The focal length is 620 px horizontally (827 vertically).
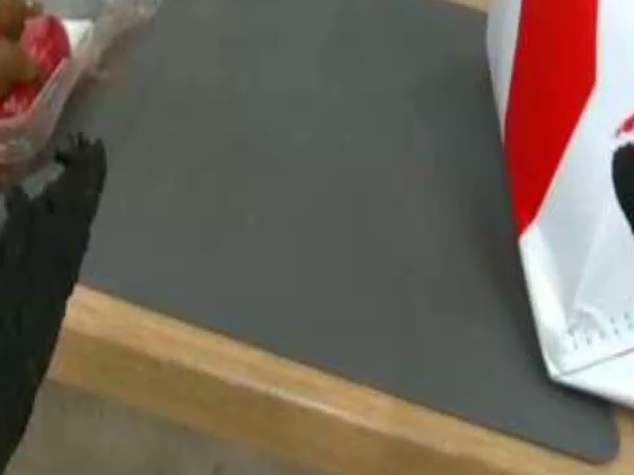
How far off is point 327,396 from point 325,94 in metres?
0.187

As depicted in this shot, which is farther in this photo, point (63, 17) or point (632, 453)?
point (63, 17)

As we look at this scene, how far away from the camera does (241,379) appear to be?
230 millimetres

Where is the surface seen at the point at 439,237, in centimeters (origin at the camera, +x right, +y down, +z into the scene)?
(6.1, -0.1, 31.3)

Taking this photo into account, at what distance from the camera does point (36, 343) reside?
98 millimetres

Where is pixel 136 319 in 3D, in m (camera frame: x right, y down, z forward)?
(-0.067, 0.022, 0.234)

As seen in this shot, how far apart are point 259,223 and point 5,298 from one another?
198 mm

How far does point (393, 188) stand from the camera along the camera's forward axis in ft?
1.088

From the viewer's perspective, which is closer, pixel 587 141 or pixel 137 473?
pixel 587 141

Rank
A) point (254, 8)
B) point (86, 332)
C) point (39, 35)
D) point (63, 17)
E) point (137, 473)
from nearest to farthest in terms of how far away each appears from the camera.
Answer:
point (86, 332)
point (39, 35)
point (63, 17)
point (254, 8)
point (137, 473)

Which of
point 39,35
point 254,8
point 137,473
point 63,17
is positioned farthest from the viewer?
point 137,473

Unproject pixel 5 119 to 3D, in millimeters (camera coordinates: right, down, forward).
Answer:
(-124, -36, 245)

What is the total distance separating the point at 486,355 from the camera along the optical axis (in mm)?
265

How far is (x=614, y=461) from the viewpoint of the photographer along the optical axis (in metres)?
0.245

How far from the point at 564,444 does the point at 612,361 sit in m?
0.031

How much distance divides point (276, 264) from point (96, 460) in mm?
902

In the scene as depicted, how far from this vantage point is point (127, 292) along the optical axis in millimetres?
241

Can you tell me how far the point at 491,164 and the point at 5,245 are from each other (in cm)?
32.3

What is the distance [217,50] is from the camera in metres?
0.386

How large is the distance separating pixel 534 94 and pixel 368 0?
28.3 centimetres

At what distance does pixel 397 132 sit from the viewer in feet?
1.224

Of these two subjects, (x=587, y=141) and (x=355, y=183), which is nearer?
(x=587, y=141)

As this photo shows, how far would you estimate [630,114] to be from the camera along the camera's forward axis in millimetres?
212
